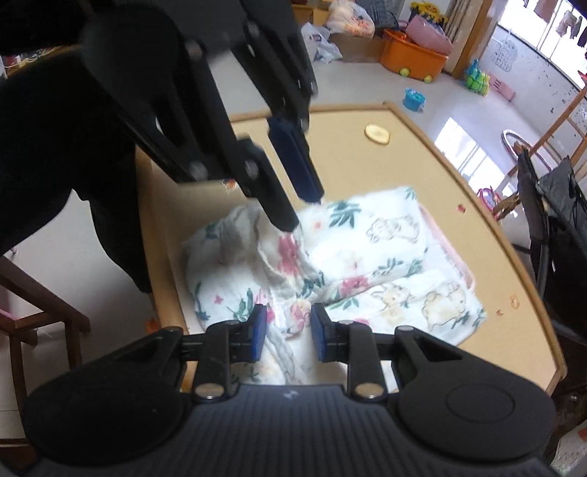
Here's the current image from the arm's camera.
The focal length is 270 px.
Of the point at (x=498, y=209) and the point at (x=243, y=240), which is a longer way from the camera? The point at (x=498, y=209).
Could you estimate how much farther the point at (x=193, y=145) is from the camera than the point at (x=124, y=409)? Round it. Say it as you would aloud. Six centimetres.
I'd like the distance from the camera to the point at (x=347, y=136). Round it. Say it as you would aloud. Thirty-two centimetres.
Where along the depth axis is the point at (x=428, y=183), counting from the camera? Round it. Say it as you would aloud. Thirty-one centimetres.
